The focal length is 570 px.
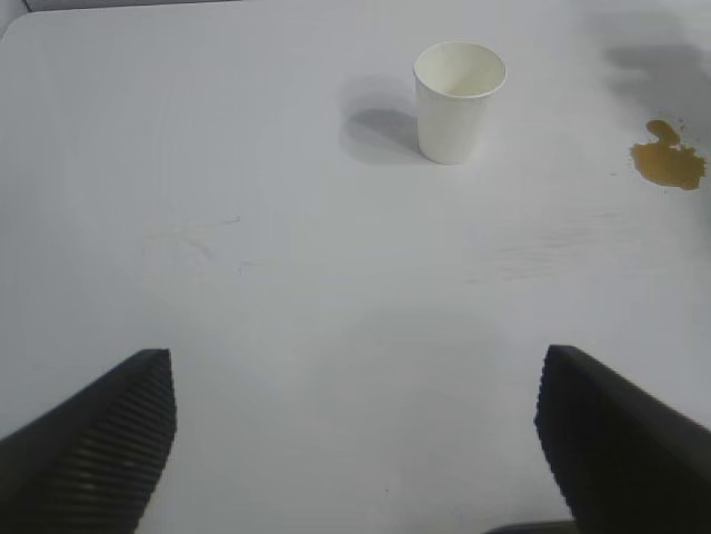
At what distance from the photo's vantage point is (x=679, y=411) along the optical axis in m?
0.376

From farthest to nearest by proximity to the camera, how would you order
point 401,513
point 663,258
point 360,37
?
point 360,37 > point 663,258 > point 401,513

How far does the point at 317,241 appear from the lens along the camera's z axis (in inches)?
18.06

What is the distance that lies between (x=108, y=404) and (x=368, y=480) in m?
0.287

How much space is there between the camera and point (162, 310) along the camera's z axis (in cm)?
42.4

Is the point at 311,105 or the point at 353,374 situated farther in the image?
the point at 311,105

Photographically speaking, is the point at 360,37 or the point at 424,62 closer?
the point at 424,62

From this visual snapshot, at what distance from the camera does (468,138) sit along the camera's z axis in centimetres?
47.6

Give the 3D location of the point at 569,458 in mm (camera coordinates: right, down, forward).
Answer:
(39, 39, 110)

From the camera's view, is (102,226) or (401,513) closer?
(401,513)

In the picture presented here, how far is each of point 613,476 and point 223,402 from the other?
32.5 centimetres

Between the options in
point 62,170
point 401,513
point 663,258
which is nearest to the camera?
point 401,513

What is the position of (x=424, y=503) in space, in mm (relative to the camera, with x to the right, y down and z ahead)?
(37, 150, 346)

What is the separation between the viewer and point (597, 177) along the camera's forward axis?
493 mm

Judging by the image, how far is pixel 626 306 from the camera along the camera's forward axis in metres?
0.420

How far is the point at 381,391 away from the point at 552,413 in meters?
0.277

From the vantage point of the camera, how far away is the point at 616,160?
0.503 m

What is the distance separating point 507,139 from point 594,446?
0.451 m

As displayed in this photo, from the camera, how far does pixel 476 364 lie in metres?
0.396

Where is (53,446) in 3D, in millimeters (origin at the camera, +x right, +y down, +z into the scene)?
(-43, 27, 81)

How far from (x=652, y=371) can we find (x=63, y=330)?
1.355ft

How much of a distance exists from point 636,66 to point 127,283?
51.6cm

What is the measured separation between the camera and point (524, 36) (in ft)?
1.998
